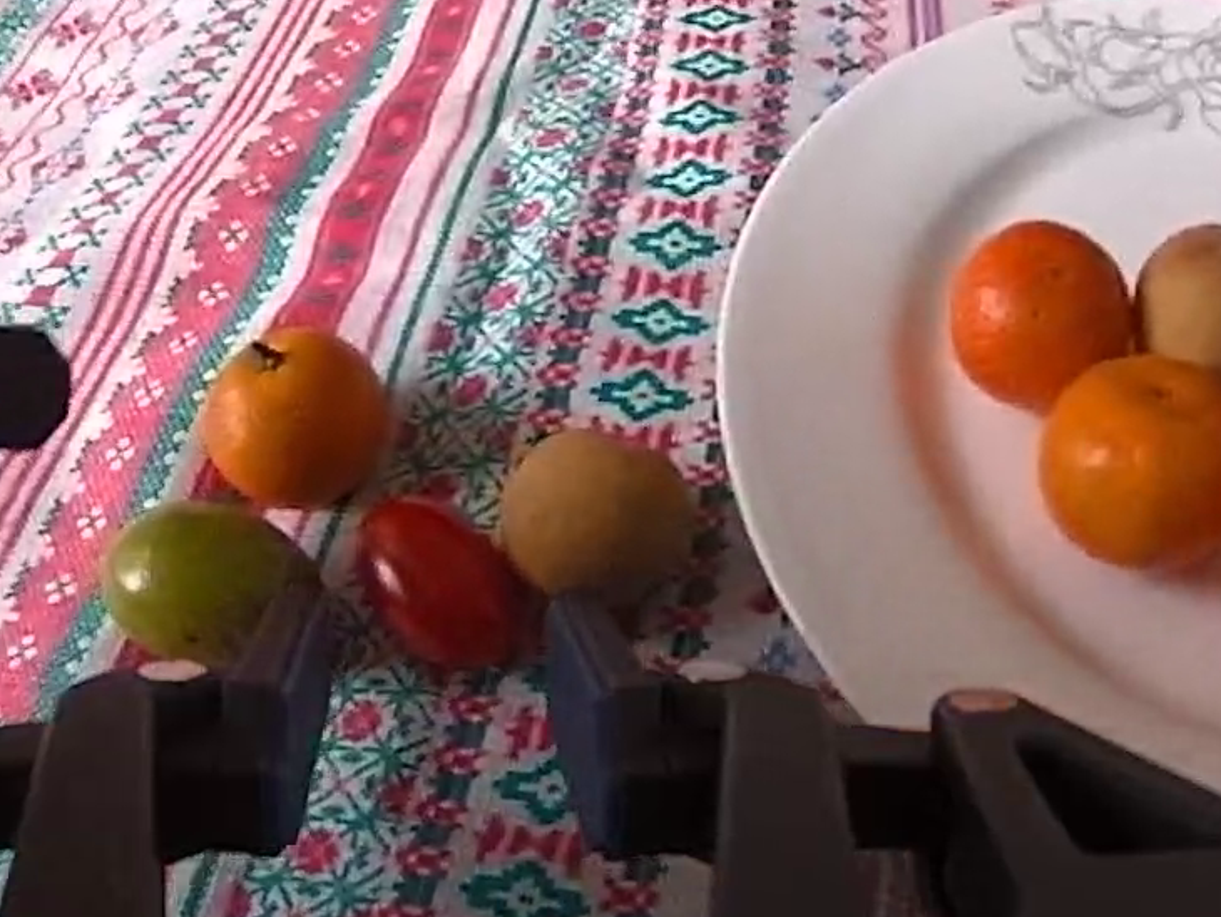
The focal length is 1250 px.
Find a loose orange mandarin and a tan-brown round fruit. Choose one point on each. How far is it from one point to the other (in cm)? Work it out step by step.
Loose orange mandarin: at (298, 414), depth ≈ 20.9 cm
Tan-brown round fruit: at (596, 514), depth ≈ 18.1 cm
Difference across the image ≈ 4.8 cm
Depth difference = 20.9 − 18.1 = 2.8 cm
Straight-line distance = √(difference across the image² + depth difference²) = √(4.8² + 2.8²) = 5.6 cm
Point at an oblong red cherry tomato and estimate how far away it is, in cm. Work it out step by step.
Pixel: (440, 581)
Edge pixels: (364, 514), (514, 664)
Span in the image = √((514 − 364)² + (664 − 514)²) = 212 px
Physical span ≈ 3.4 cm
Depth = focal length × physical span / span in the image = 1250 × 3.4 / 212 = 20.0 cm
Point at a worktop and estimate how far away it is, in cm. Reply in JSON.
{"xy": [479, 4], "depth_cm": 32.3}
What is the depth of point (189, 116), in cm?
32.4
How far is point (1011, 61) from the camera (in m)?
0.242
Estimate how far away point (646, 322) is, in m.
0.232
